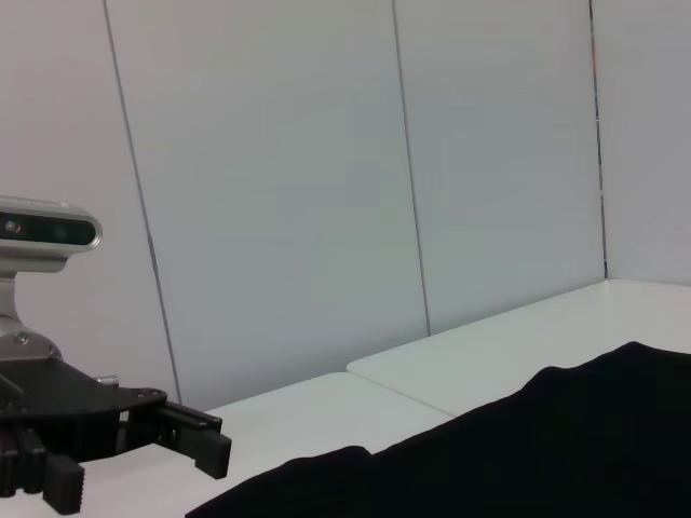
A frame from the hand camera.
* **the shirt at 518,454 depth value:** 58.9cm.
* **depth to the surface at 539,425:** 63.8cm.
* **the surface at 57,275 camera distance:** 79.6cm.
* **the surface at 479,299 z-depth:** 108.3cm.
* **dist the shirt at 518,454 to the surface at 479,299:** 51.0cm.
* **farther target (the surface at 590,427, the surface at 395,97):** The surface at 395,97.
* **the surface at 116,292 or the surface at 620,93 farther away:** The surface at 620,93.
